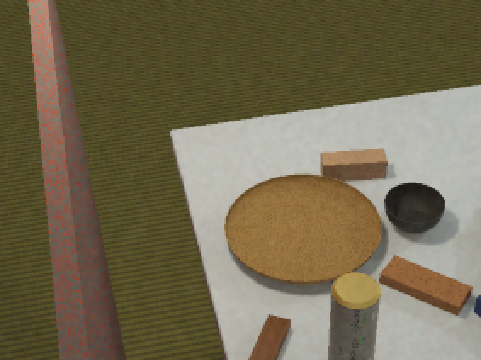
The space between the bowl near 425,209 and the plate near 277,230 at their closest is 0.9 cm.
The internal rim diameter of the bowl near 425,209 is 7.8 cm.
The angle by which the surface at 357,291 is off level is 0°.
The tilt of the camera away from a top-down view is 50°.
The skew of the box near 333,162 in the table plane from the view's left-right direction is 3°.
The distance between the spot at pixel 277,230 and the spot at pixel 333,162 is 13.8 cm.
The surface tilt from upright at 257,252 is 90°.
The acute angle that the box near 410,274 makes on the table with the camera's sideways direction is 34°.
